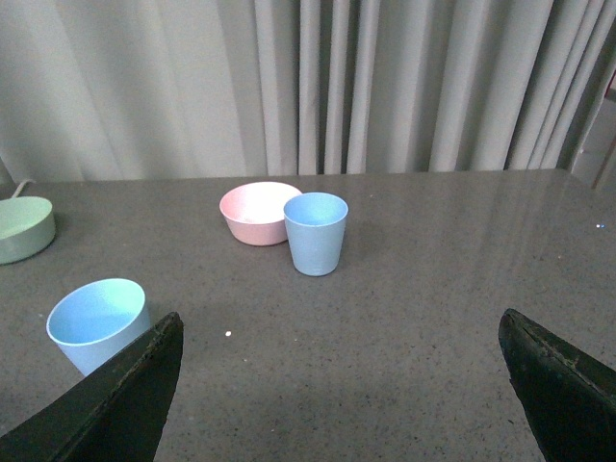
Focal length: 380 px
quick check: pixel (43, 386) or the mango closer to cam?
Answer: Not in the image.
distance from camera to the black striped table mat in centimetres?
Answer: Not in this picture.
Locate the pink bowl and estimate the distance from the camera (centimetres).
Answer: (258, 213), 59.7 centimeters
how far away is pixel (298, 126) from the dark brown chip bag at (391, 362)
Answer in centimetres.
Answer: Can't see any dark brown chip bag.
